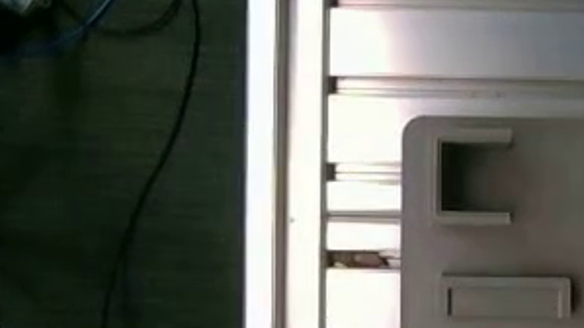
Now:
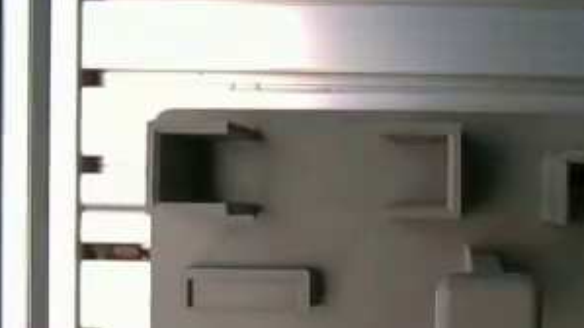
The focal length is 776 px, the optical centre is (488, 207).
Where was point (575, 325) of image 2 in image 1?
out of view
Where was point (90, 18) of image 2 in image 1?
[336, 26]
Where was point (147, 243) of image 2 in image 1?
[391, 250]
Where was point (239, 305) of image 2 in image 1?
[496, 313]
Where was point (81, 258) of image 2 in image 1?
[325, 266]
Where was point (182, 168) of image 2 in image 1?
[445, 177]
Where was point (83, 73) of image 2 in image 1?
[328, 80]
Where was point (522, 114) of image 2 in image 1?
out of view
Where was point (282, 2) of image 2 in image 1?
[527, 11]
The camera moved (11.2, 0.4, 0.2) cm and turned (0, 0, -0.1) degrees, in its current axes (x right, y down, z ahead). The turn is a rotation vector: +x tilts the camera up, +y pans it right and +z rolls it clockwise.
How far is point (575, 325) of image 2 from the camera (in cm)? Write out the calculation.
Match in image 1: out of view, so can't triangulate
Estimated depth ≈ 35.0 cm
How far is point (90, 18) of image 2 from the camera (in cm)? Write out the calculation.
Match in image 1: (336, 26)
Lens distortion: small
Without the rotation = (336, 26) rotated by (0, 0, 0.1) degrees = (336, 26)
Disparity in x = 336 − 90 = 246 px
Pixels from centre = 336 − 488 = -152 px
Depth = (focal length × move right − pixels from centre × move ahead) ÷ disparity = (776 × 11.2 − (-152) × 0.2) ÷ 246 = (8691.2 − (-30.4)) ÷ 246 = 8721.6 ÷ 246 = 35.5 cm
